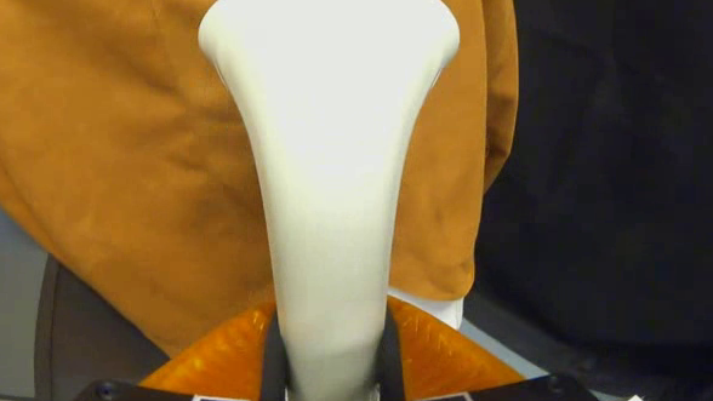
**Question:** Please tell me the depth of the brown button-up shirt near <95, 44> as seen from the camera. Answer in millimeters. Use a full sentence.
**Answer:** In this image, the depth of the brown button-up shirt near <95, 44> is roughly 172 mm.

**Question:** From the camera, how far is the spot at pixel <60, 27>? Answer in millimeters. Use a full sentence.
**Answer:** The distance from the camera to the spot at pixel <60, 27> comes out to 156 mm.

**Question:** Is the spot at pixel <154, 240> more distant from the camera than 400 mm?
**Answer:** no

